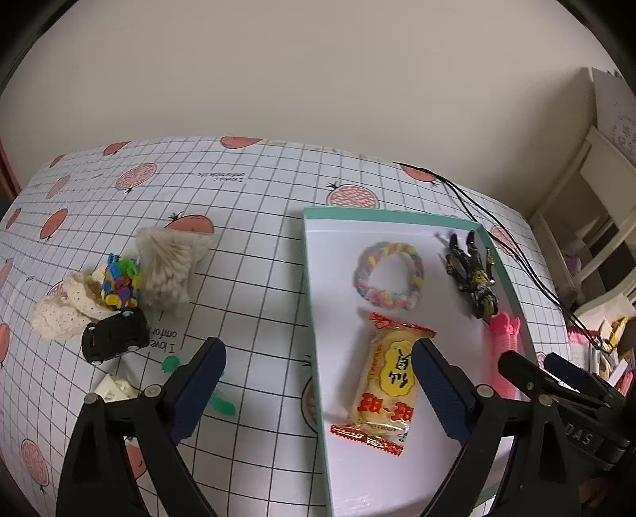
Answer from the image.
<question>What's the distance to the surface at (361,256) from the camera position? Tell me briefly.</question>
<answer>Somewhere near 23.6 centimeters.</answer>
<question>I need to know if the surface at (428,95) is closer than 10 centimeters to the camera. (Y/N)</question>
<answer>N</answer>
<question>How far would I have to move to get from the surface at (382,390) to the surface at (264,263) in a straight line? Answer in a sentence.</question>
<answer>It comes to 14.9 centimeters.</answer>
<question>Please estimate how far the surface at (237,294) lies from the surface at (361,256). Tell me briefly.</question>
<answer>Looks like 12.1 centimeters.</answer>
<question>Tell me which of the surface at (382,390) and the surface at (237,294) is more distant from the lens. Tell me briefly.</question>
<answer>The surface at (237,294), by depth.</answer>
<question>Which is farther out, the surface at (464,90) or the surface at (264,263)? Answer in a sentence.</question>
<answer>The surface at (464,90) is further.</answer>
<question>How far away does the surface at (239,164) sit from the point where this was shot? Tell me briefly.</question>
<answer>Approximately 30.2 centimeters.</answer>
